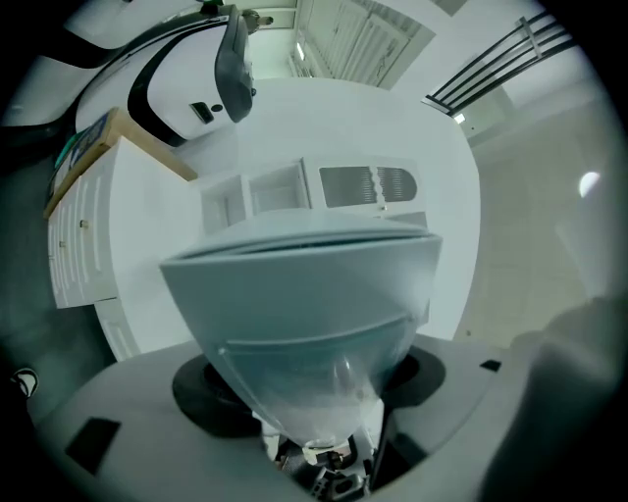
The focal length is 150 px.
**Question:** Which is nearer to the camera, would you say: the surface at [237, 185] or the surface at [360, 145]?
1. the surface at [360, 145]
2. the surface at [237, 185]
**Answer:** 2.

**Question:** I want the one farther from the camera, the surface at [423, 199] or the surface at [445, 251].
1. the surface at [445, 251]
2. the surface at [423, 199]
**Answer:** 1.

**Question:** How far from the camera would you say the surface at [325, 135] is?
1. 83 cm
2. 305 cm
3. 198 cm
4. 128 cm
**Answer:** 1.

**Question:** what depth is the surface at [280, 178] at
1. 40 cm
2. 67 cm
**Answer:** 2.

